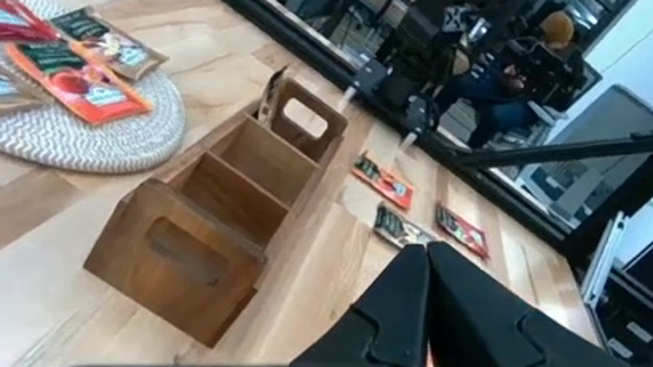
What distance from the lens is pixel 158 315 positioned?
0.914ft

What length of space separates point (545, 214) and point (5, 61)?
71.2cm

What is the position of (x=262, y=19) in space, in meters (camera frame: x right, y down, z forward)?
(-0.088, -0.232, 0.744)

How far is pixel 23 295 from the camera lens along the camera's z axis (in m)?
0.247

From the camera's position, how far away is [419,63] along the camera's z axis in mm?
702

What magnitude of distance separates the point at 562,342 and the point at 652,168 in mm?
762

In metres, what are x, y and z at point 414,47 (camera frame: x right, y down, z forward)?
(0.118, -0.182, 0.680)

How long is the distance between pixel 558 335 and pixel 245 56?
600 millimetres

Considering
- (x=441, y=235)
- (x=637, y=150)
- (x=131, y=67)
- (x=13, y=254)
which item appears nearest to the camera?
(x=13, y=254)

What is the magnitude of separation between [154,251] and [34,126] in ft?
0.408

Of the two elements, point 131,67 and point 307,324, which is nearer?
point 307,324

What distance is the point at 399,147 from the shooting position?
0.698m

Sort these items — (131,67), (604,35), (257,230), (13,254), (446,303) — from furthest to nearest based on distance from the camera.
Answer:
(604,35) > (131,67) > (257,230) > (13,254) > (446,303)

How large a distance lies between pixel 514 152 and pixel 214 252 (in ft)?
1.937

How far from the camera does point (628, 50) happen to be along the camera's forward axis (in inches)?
131.09

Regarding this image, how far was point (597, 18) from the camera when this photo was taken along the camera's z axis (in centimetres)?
325.1

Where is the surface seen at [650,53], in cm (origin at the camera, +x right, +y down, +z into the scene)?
(221.3, -89.0, 328.9)

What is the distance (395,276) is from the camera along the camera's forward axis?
86 millimetres

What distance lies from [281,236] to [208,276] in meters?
0.063

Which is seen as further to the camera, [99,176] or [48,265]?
[99,176]

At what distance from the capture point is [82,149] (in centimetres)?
33.0

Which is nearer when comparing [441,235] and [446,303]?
[446,303]

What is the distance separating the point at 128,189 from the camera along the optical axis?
338 mm
